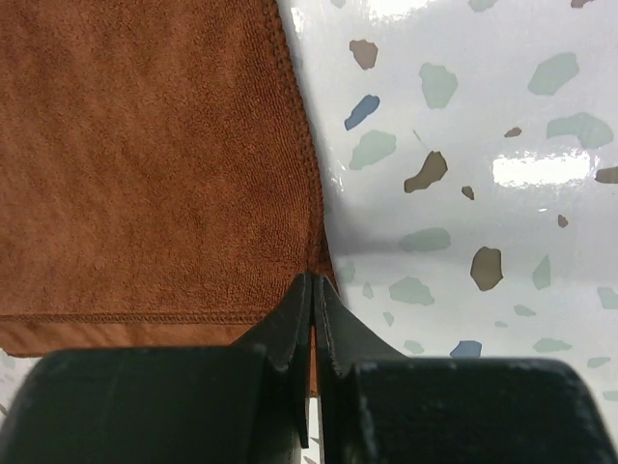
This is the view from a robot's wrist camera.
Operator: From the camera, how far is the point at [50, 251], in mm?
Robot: 224 mm
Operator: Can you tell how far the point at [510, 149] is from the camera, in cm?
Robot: 13.2 cm
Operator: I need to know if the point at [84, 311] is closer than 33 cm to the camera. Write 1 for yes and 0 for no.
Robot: 1
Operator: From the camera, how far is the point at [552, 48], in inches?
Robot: 4.5 in
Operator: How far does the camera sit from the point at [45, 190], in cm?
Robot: 20.6 cm
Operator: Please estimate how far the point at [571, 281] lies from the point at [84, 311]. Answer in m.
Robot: 0.254 m
